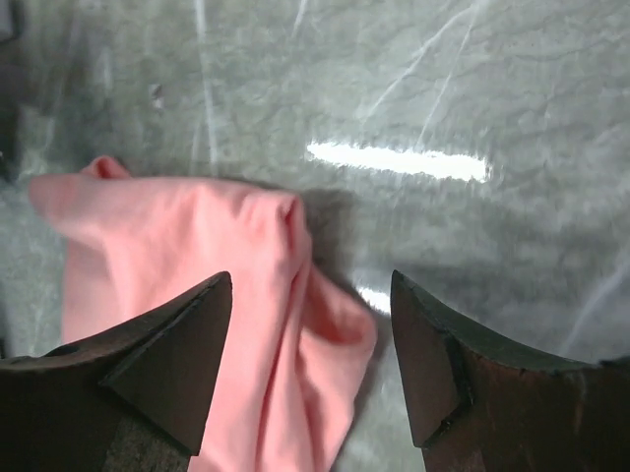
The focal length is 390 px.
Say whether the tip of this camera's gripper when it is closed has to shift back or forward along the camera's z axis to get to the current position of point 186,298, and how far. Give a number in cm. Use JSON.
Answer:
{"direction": "back", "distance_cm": 3.6}

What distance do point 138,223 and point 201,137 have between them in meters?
0.06

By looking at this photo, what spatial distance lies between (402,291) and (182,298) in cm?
6.8

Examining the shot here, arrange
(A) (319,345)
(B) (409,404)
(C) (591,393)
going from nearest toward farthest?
(C) (591,393), (B) (409,404), (A) (319,345)

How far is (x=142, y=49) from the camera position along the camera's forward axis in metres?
0.23

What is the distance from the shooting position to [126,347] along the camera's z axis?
0.08 meters

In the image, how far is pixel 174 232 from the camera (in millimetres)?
195

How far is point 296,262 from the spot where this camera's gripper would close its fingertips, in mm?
18

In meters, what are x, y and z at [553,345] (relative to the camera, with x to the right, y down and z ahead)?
(0.080, 0.039, 0.132)

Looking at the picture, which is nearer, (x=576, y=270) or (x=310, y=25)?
(x=576, y=270)

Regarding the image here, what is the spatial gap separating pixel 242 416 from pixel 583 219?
6.44 inches

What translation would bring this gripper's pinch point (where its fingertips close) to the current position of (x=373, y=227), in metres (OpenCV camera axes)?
(0.027, -0.021, 0.015)

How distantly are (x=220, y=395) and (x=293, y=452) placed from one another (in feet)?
0.15

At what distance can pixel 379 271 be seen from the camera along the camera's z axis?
0.17 m

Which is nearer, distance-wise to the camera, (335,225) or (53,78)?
(335,225)

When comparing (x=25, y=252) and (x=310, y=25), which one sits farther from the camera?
(x=25, y=252)

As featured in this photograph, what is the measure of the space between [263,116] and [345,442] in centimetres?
16.7

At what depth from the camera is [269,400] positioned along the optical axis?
0.17 m

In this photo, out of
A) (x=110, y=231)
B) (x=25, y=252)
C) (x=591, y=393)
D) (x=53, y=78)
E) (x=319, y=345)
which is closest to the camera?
(x=591, y=393)

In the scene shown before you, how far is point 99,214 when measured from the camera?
8.39 inches

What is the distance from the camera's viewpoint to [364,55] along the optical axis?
155mm

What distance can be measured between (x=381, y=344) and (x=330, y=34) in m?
0.14

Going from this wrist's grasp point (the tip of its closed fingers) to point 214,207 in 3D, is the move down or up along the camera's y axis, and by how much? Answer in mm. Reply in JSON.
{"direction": "up", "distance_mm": 31}

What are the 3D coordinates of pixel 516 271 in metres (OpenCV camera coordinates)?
(0.068, 0.013, 0.135)

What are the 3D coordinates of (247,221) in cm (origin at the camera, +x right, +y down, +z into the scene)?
(-3.3, -0.5, 16.8)

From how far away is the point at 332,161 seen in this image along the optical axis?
0.17 meters

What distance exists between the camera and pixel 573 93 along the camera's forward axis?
0.387 feet
